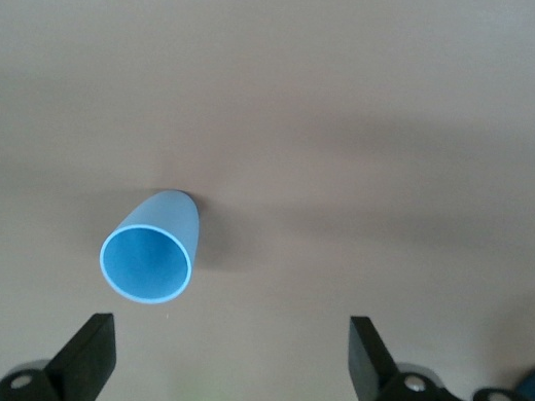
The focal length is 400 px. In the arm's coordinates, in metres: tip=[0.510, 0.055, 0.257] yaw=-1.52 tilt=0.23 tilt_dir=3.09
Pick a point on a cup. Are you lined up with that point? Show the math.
Cup: pixel (148, 253)
Going straight down, the gripper lands at: (254, 152)
Gap right in the image ≈ -0.107 m
Gap up in the image ≈ -0.092 m
Image right, in the arm's axes = (cos(yaw), sin(yaw)) = (cos(-1.52), sin(-1.52)) = (0.051, -0.999)
Image up, in the arm's axes = (-sin(yaw), cos(yaw)) = (0.999, 0.051)
Move = gap right · image right + gap up · image up = -0.107 · (0.051, -0.999) + (-0.092) · (0.999, 0.051) = (-0.097, 0.102) m
Goal = tip + move = (0.510, 0.055) + (-0.097, 0.102) = (0.413, 0.157) m
Distance to move = √((-0.097)² + 0.102²) = 0.141 m
Lined up (within 0.02 m)? 0.141 ≥ 0.02, so no
